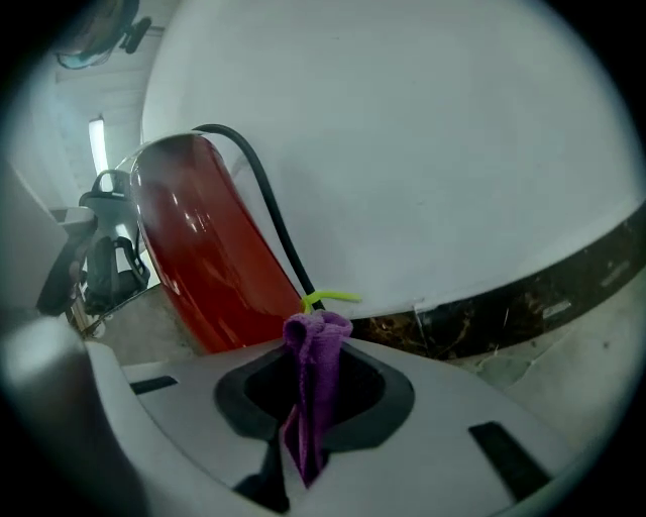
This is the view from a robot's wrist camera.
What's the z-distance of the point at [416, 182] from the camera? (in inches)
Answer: 4.2 in
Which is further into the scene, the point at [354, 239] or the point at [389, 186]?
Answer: the point at [354, 239]
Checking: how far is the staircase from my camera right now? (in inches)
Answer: staircase not found
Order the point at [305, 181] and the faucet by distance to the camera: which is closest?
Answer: no faucet in this image
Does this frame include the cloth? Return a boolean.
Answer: true
